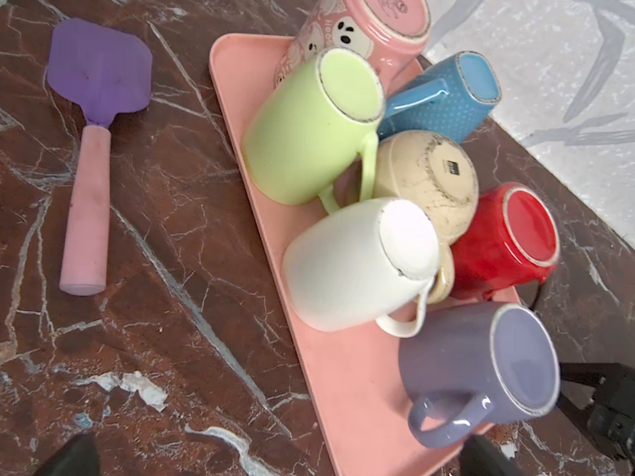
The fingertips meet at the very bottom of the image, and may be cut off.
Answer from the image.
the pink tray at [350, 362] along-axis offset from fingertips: 0.183 metres
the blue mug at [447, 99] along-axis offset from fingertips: 0.252 metres
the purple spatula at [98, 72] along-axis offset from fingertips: 0.240 metres
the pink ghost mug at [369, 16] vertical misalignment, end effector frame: up by 0.091 metres
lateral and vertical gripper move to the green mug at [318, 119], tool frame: right by 0.026 metres, up by 0.034 metres
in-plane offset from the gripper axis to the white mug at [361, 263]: right by 0.051 metres, down by 0.037 metres
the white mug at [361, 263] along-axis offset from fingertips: 0.150 metres
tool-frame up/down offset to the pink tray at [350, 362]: down by 0.144 metres
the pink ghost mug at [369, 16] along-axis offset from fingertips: 0.248 metres
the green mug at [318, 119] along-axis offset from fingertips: 0.203 metres
